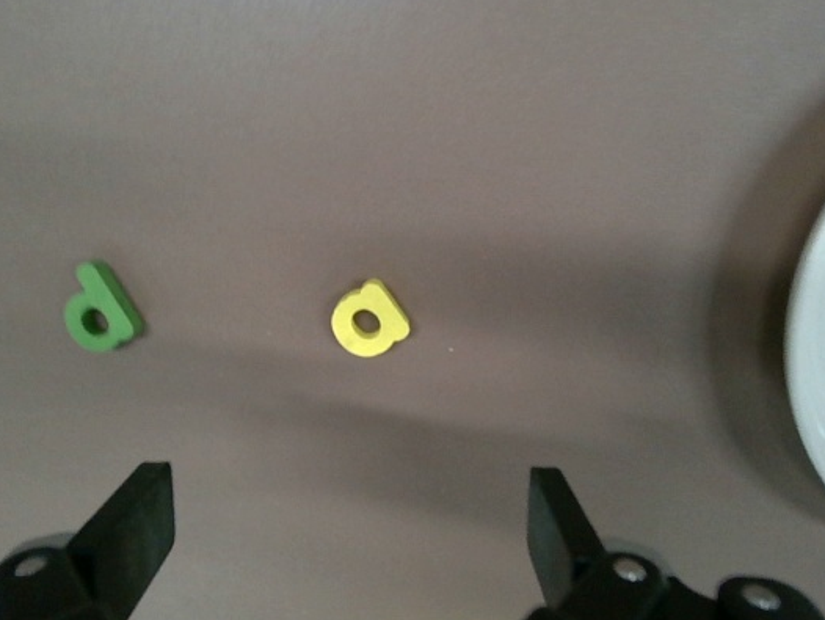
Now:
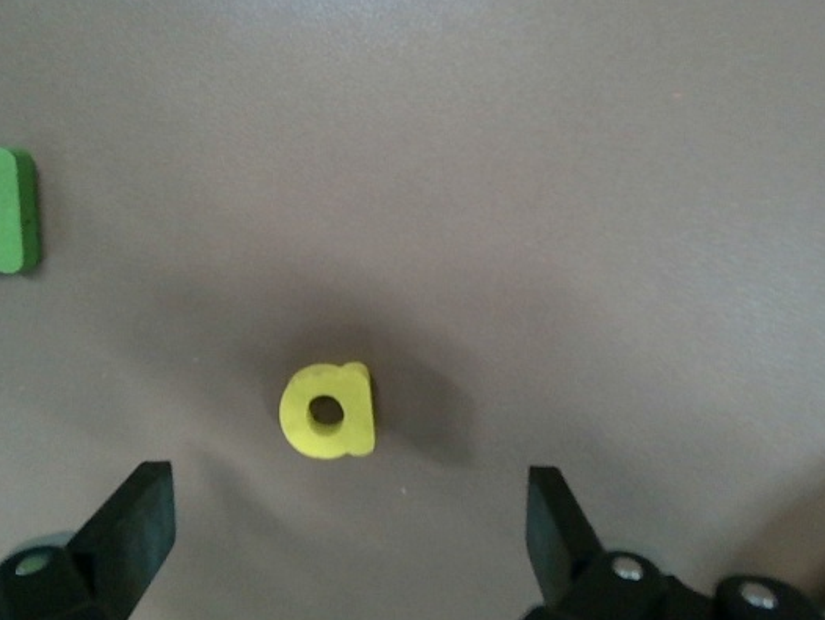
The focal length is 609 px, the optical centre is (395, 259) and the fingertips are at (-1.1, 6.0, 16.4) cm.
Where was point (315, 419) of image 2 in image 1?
[361, 329]
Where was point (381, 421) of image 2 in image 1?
[410, 310]
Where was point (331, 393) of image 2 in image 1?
[363, 306]
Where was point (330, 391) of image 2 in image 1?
[361, 306]
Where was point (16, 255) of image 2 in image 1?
[127, 325]
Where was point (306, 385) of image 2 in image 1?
[344, 309]
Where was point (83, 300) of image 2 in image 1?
[181, 332]
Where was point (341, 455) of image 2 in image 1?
[391, 345]
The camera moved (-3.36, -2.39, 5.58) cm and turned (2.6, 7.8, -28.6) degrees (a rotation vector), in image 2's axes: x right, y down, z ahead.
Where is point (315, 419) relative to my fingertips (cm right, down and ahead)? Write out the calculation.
Same point in image 1: (361, 329)
Lens distortion: small
Corrected for the turn = (361, 329) rotated by (-2.6, -7.8, 28.6) degrees = (242, 312)
Disparity in y = 312 - 419 = -107 px
Pixels from centre = 312 - 259 = 53 px
Depth = (focal length * move down - pixels from centre * move ahead) / disparity = (609 * (-2.39) - 53 * 5.58) / (-107) = (-1455.51 - 295.74) / (-107) = -1751.25 / (-107) = 16.4 cm
Right of the camera = (x - centre x) * depth / focal length = (315 - 395) * 16.4 / 609 = -2.2 cm
Down from the camera = (y - centre y) * depth / focal length = (419 - 259) * 16.4 / 609 = 4.3 cm
Offset = (right, down, depth) - fingertips = (-2.2, 4.3, 16.4) - (-1.1, 6.0, 16.4) = (-1.1, -1.7, 0.0) cm
Between the fingers? maybe
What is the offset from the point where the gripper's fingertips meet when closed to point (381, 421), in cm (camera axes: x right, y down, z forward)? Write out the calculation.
Same point in image 1: (410, 310)
Lens distortion: small
Corrected for the turn = (410, 310) rotated by (-2.6, -7.8, 28.6) degrees = (297, 318)
Disparity in y = 318 - 421 = -103 px
Pixels from centre = 318 - 259 = 59 px
Depth = (focal length * move down - pixels from centre * move ahead) / disparity = (609 * (-2.39) - 59 * 5.58) / (-103) = (-1455.51 - 329.22) / (-103) = -1784.73 / (-103) = 17.3 cm
Right of the camera = (x - centre x) * depth / focal length = (381 - 395) * 17.3 / 609 = -0.4 cm
Down from the camera = (y - centre y) * depth / focal length = (421 - 259) * 17.3 / 609 = 4.6 cm
Offset = (right, down, depth) - fingertips = (-0.4, 4.6, 17.3) - (-1.1, 6.0, 16.4) = (0.7, -1.4, 0.9) cm
Between the fingers? maybe
